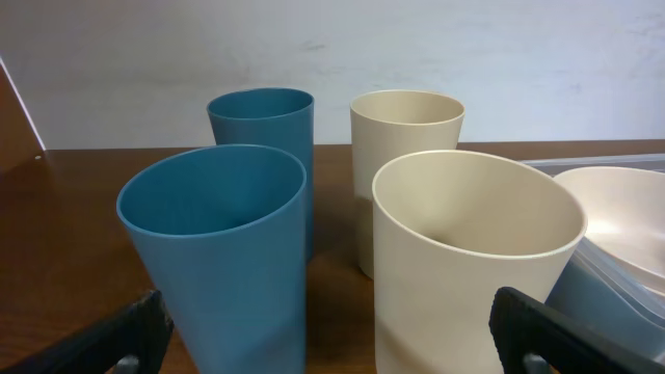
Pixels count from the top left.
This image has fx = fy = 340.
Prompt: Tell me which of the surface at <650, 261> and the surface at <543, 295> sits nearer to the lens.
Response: The nearer one is the surface at <543, 295>.

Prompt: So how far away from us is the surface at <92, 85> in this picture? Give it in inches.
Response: The camera is 22.9 in from the surface at <92, 85>.

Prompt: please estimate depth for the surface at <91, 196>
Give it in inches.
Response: Its depth is about 19.0 in.

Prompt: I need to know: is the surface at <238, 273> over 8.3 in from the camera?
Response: No.

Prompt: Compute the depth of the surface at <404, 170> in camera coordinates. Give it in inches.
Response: Roughly 7.2 in.

